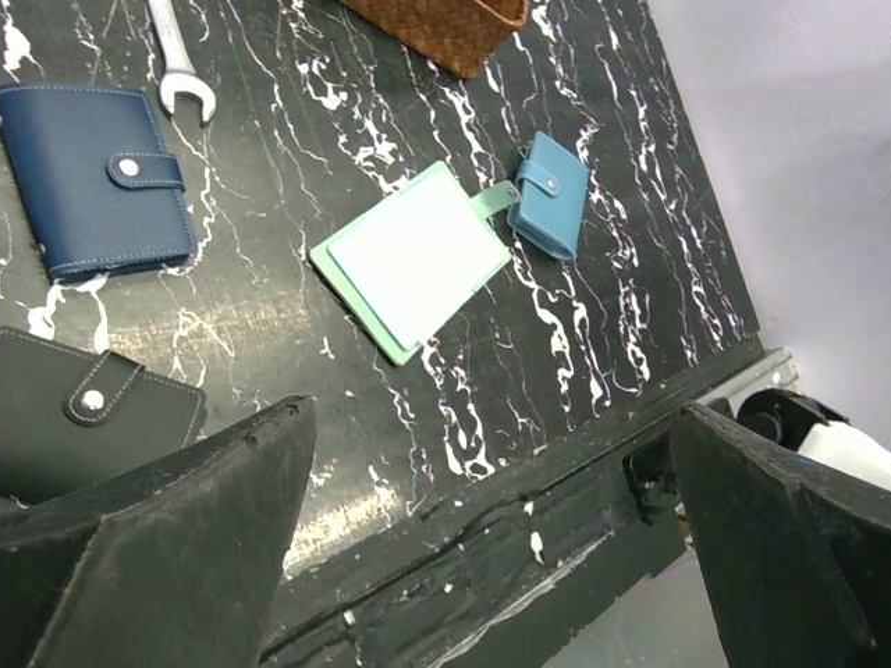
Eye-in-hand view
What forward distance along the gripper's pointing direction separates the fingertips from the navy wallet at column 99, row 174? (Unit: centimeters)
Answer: 20 centimeters
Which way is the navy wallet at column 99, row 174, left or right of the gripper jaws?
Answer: Left
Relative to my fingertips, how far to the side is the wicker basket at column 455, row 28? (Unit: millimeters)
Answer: 35 millimeters left
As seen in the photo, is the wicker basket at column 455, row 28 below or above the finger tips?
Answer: Above
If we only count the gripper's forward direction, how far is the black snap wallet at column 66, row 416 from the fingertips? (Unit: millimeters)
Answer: 80 millimeters
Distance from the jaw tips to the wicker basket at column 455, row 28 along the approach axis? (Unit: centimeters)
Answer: 44 centimeters
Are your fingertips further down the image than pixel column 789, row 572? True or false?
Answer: False
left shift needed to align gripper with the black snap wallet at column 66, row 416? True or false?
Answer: True
